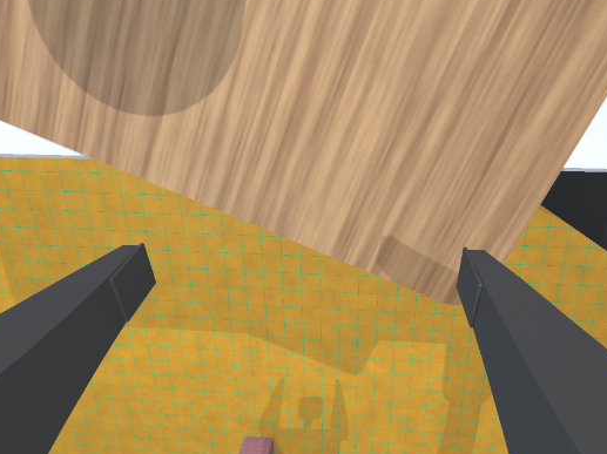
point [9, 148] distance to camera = 21.9 centimeters.
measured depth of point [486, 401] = 106.4 centimeters.
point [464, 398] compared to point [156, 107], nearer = Point [156, 107].
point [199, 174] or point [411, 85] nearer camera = Point [411, 85].
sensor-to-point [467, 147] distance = 17.3 centimeters.
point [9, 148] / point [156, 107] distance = 8.4 centimeters.
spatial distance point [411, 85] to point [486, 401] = 116.0 centimeters.
